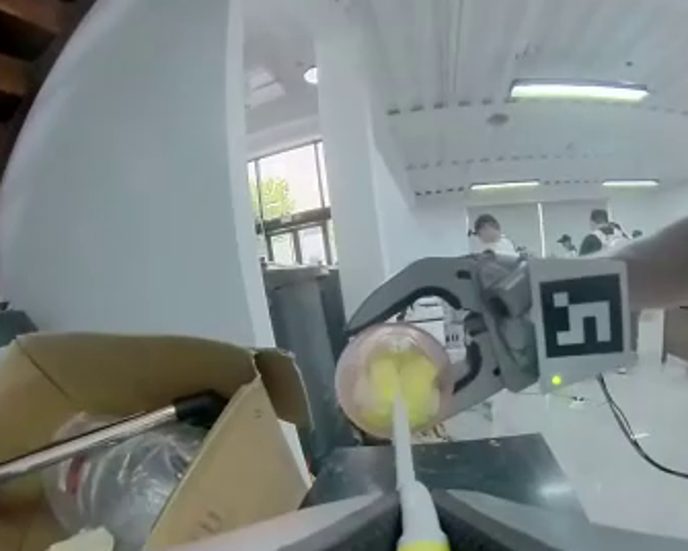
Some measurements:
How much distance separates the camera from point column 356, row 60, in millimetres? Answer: Approx. 1620 mm
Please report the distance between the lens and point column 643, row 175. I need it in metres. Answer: Approx. 3.399 m
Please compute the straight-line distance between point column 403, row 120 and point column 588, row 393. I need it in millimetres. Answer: Approx. 3508 mm
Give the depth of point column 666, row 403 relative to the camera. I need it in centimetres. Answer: Approx. 160.9 cm
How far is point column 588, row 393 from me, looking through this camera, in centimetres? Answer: Approx. 213.1 cm
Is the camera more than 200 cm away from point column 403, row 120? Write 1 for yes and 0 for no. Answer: 1
